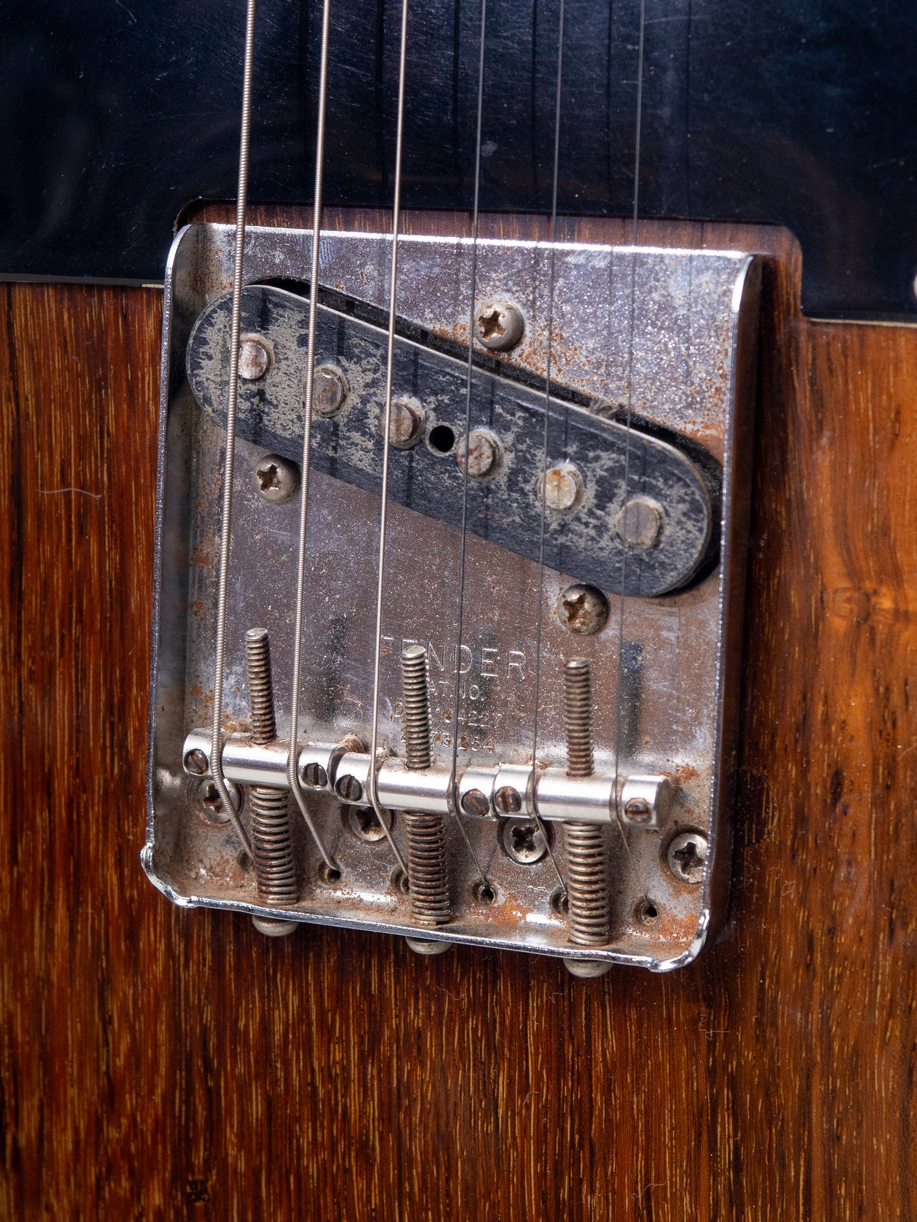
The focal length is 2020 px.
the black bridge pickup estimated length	3.0 in
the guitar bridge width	3.2 in
